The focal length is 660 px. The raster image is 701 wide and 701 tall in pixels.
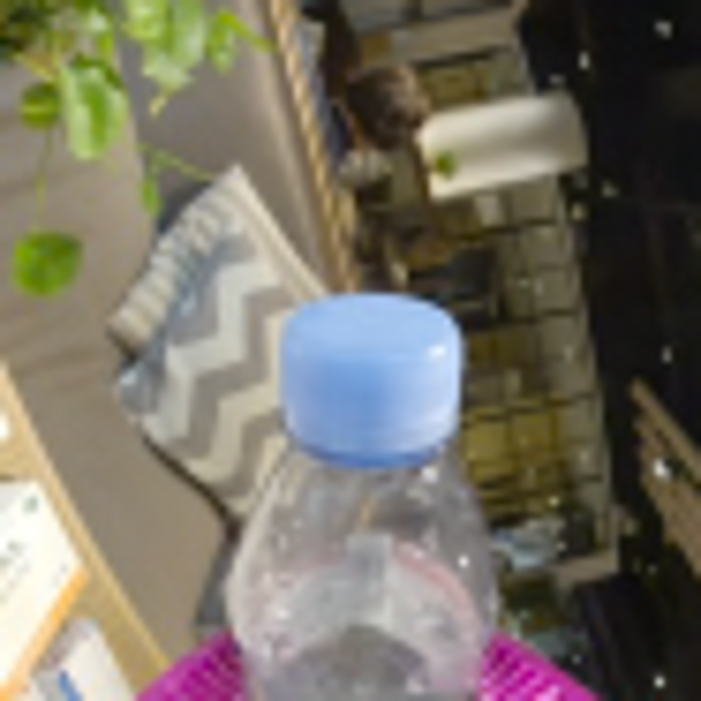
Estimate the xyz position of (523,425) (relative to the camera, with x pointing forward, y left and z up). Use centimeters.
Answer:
(661.3, -178.6, -77.1)

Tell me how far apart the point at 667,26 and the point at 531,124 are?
1771 millimetres

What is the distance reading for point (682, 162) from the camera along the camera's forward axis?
11.836ft

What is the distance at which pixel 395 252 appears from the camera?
5.136 meters

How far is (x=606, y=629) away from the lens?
6.154 metres

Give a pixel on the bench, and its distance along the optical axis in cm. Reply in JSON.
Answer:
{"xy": [101, 403], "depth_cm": 95.7}

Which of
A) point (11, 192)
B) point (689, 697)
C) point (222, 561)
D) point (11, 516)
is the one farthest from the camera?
point (689, 697)

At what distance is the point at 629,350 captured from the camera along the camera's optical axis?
585.9 centimetres

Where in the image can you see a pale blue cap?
(373, 380)

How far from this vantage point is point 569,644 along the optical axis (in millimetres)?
6610

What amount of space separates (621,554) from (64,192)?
694.8 cm

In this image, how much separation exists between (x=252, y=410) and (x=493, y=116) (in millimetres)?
4361

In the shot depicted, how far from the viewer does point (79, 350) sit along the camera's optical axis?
923mm

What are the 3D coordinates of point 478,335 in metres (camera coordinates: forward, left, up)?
(6.347, -1.246, 0.152)

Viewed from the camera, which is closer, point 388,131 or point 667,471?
point 388,131

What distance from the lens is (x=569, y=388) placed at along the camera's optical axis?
651.6 centimetres

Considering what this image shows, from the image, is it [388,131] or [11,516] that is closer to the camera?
[11,516]

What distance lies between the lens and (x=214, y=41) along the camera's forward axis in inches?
13.72

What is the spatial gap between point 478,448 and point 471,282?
1.730 metres
